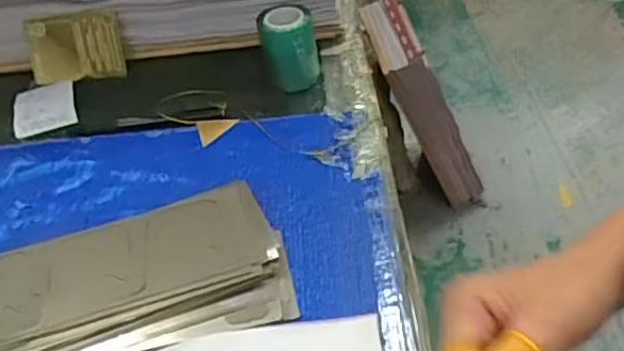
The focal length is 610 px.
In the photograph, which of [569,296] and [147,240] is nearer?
[569,296]

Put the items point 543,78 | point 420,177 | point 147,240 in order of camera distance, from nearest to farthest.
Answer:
point 147,240 < point 420,177 < point 543,78

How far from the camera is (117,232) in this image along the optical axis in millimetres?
436

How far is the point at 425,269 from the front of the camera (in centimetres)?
126.4

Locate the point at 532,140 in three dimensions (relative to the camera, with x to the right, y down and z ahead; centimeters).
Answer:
(55.0, -8.7, 147.1)

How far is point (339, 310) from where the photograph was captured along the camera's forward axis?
14.97 inches

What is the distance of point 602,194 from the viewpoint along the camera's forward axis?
134.9cm

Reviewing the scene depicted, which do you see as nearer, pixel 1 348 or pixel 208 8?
pixel 1 348

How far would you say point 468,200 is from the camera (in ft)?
4.510

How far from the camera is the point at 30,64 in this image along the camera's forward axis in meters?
0.604

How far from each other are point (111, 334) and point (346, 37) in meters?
0.352

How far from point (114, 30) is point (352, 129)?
0.844ft

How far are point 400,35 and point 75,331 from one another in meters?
0.877

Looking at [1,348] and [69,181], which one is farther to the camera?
[69,181]

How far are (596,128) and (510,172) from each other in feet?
0.906

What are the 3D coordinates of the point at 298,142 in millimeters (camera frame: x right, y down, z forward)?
(-11, -27, 497)

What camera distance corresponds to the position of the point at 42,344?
0.387 meters

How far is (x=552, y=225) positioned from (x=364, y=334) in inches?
41.89

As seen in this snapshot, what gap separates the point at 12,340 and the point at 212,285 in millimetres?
122

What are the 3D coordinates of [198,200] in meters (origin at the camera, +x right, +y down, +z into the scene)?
(-0.081, 0.017, 0.446)

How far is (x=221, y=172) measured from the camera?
491 mm

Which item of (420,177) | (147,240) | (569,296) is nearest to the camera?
(569,296)

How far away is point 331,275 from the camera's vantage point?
40.7 cm
